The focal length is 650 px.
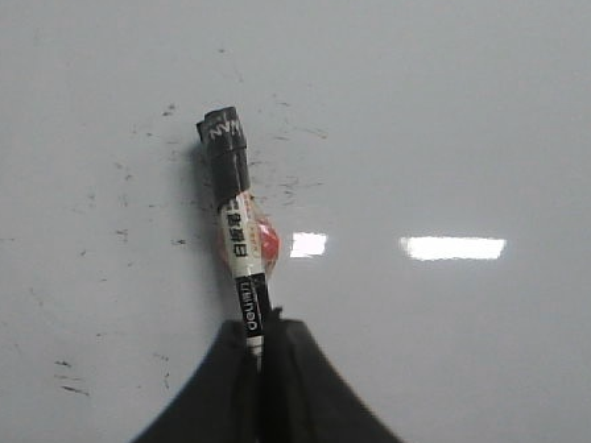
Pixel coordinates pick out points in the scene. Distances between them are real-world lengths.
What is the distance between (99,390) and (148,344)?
3.3cm

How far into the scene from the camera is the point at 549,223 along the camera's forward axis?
33.8cm

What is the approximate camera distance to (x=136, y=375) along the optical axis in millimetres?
319

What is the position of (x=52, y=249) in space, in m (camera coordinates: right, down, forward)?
(-0.121, 0.014, 0.319)

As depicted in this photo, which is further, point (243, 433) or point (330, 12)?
point (330, 12)

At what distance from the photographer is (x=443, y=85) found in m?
0.341

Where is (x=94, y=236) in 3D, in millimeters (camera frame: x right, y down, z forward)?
(-101, 8, 321)

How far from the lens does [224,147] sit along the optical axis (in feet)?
0.985

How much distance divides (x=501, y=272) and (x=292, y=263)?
10.6cm

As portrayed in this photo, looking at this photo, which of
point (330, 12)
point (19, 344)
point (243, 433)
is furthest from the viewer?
point (330, 12)

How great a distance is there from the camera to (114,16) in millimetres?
331

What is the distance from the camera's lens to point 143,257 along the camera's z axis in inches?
12.66

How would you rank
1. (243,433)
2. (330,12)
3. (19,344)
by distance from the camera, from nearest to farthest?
(243,433)
(19,344)
(330,12)

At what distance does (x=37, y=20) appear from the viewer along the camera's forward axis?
328 millimetres

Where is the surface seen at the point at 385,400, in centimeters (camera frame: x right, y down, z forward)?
(4.5, 8.9, 32.7)

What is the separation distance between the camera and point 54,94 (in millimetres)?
325

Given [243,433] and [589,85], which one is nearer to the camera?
[243,433]

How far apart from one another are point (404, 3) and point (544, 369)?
20.0 centimetres

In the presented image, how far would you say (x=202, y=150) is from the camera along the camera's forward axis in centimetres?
32.8

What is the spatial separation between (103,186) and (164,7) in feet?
0.322

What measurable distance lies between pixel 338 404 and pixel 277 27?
27.8cm

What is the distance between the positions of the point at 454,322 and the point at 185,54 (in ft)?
0.635

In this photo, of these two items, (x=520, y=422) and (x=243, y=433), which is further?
(x=520, y=422)
